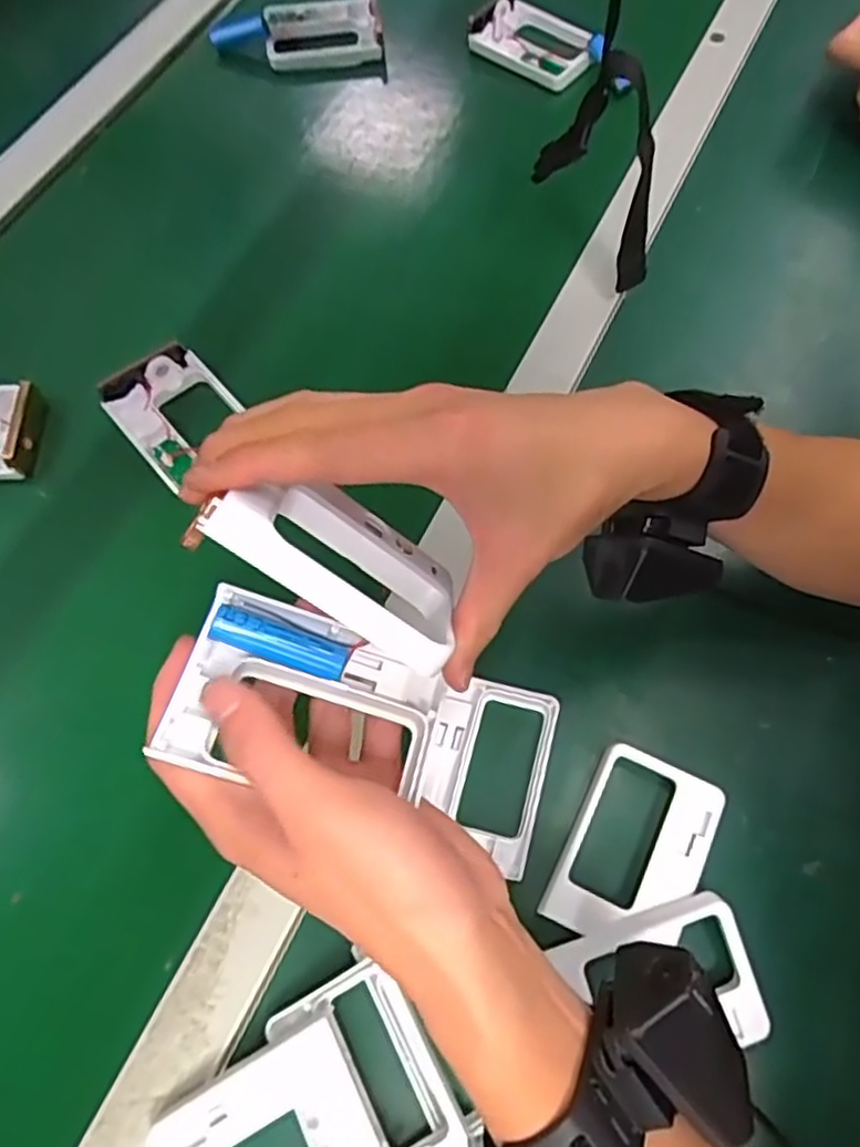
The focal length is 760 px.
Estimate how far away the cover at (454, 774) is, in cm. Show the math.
Edge pixels: (545, 693), (504, 878)
Actual size ≈ 9.9 cm
Apparent size = sqrt((545 - 504)^2 + (878 - 693)^2) = 189 px
Distance from the camera = focal length * actual size / apparent size = 760 * 9.9 / 189 = 39.8 cm
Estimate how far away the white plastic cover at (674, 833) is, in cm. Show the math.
Edge pixels: (657, 758), (581, 935)
Actual size ≈ 9.6 cm
Apparent size = sqrt((657 - 581)^2 + (935 - 758)^2) = 193 px
Distance from the camera = focal length * actual size / apparent size = 760 * 9.6 / 193 = 37.8 cm
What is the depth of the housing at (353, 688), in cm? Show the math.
Edge pixels: (181, 673), (425, 754)
Actual size ≈ 9.5 cm
Apparent size = sqrt((425 - 181)^2 + (754 - 673)^2) = 257 px
Distance from the camera = focal length * actual size / apparent size = 760 * 9.5 / 257 = 28.1 cm
